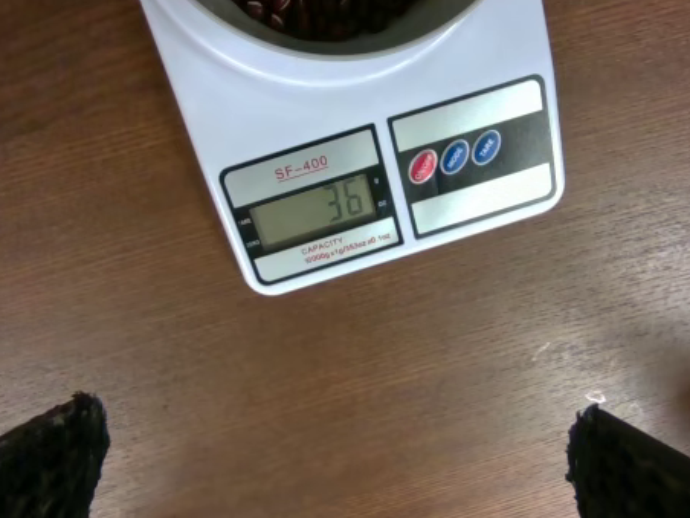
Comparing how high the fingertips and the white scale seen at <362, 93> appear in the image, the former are lower.
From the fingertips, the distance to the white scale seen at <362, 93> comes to 14.7 cm.
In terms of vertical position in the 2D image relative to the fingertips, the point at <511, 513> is further down.
